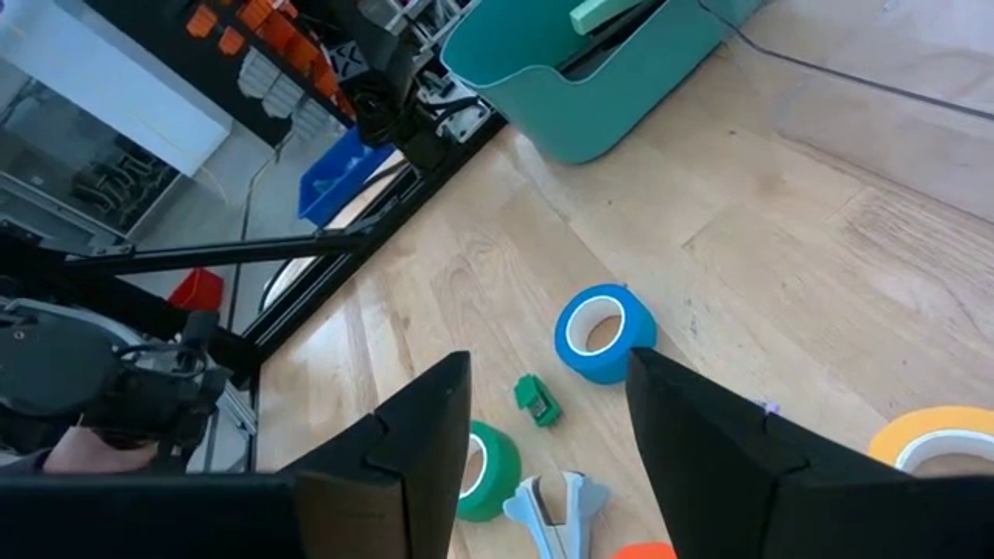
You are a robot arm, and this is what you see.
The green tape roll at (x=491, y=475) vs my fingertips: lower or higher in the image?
lower

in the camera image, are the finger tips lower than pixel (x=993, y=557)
no

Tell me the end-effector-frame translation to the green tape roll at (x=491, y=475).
2 centimetres to the left, then 17 centimetres down, then 16 centimetres forward

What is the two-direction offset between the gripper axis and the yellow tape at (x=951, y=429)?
16 centimetres to the right, then 7 centimetres down

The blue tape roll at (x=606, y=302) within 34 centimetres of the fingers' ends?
yes

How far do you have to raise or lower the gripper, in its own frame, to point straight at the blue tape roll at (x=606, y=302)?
7 centimetres down

